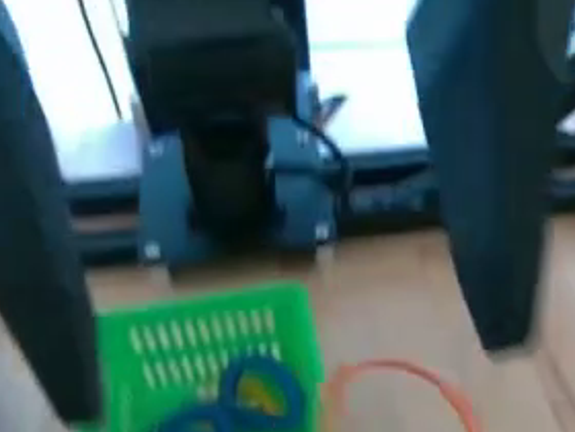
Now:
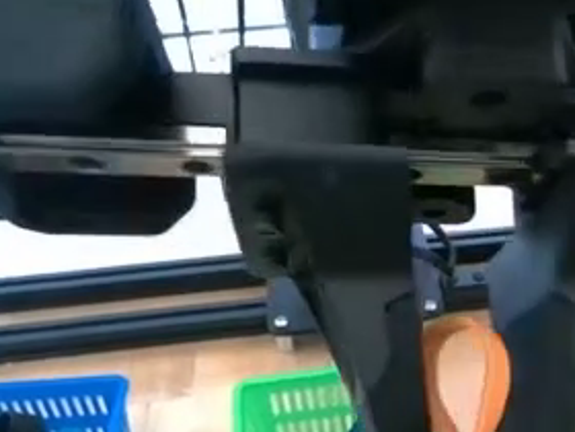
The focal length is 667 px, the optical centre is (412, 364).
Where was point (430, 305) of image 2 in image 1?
[321, 231]
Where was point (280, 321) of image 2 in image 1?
[151, 250]
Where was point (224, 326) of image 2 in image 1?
[90, 256]
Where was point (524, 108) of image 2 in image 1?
moved
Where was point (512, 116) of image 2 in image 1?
moved
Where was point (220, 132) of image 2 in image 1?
out of view
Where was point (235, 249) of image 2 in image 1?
[106, 171]
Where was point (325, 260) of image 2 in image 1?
moved
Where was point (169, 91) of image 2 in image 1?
moved
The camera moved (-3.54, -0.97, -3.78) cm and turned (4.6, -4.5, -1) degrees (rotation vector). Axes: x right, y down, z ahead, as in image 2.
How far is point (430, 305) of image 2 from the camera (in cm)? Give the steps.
In image 1: (321, 231)
Lens distortion: small
Corrected for the turn = (321, 231) rotated by (-4.6, 4.5, 1) degrees = (377, 286)
Shift in x = 377 - 430 = -53 px
Pixels from centre = 377 - 412 = -35 px
Depth = (focal length · move right - pixels from centre · move ahead) / shift = (667 · (-3.54) - (-35) · (-3.78)) / (-53) = (-2361.18 - 132.3) / (-53) = -2493.48 / (-53) = 47.0 cm
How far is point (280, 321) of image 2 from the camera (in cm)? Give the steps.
In image 1: (151, 250)
Lens distortion: small
Corrected for the turn = (151, 250) rotated by (-4.6, 4.5, 1) degrees = (214, 303)
Shift in x = 214 - 280 = -66 px
Pixels from centre = 214 - 412 = -198 px
Depth = (focal length · move right - pixels from centre · move ahead) / shift = (667 · (-3.54) - (-198) · (-3.78)) / (-66) = (-2361.18 - 748.44) / (-66) = -3109.62 / (-66) = 47.1 cm
